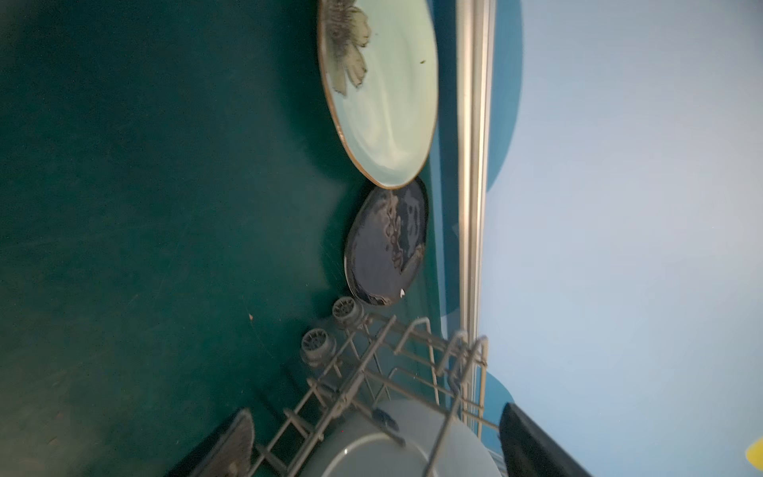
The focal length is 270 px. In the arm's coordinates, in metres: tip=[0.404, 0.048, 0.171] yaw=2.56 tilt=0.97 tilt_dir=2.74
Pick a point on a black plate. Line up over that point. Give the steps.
Black plate: pixel (388, 232)
Spot straight below the gripper: (183, 306)
Gap right in the image ~ 0.216 m
Gap up in the image ~ 0.009 m
Image right, in the arm's axes = (cos(yaw), sin(yaw)) = (cos(2.56), sin(2.56)) = (-0.836, 0.549)
Image up, in the arm's axes = (-sin(yaw), cos(yaw)) = (-0.549, -0.836)
Move = gap right * image right + gap up * image up = 0.216 * (-0.836, 0.549) + 0.009 * (-0.549, -0.836) = (-0.186, 0.111) m
New position = tip + move = (0.404, 0.048) + (-0.186, 0.111) = (0.218, 0.159) m
Length of the move = sqrt((-0.186)**2 + 0.111**2) = 0.217 m
Lined up before the move (within 0.02 m)? 0.217 >= 0.02, so no
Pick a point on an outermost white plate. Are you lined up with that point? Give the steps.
Outermost white plate: pixel (385, 110)
Spot straight below the gripper: (183, 306)
Gap right in the image ~ 0.205 m
Gap up in the image ~ 0.135 m
Image right, in the arm's axes = (cos(yaw), sin(yaw)) = (cos(2.56), sin(2.56)) = (-0.836, 0.549)
Image up, in the arm's axes = (-sin(yaw), cos(yaw)) = (-0.549, -0.836)
Move = gap right * image right + gap up * image up = 0.205 * (-0.836, 0.549) + 0.135 * (-0.549, -0.836) = (-0.245, 0.000) m
New position = tip + move = (0.404, 0.048) + (-0.245, 0.000) = (0.159, 0.048) m
Length of the move = sqrt((-0.245)**2 + 0.000**2) = 0.245 m
Lined up (within 0.02 m)? 0.245 >= 0.02, so no
